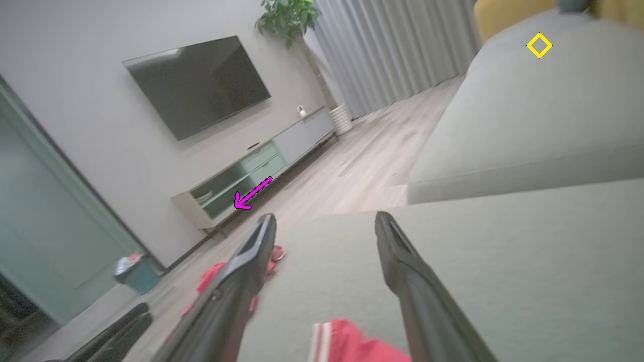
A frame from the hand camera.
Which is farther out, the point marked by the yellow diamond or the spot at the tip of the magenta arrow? My answer is the spot at the tip of the magenta arrow.
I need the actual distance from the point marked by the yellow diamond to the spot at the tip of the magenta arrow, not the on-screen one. Roughly 85.8 in in a straight line.
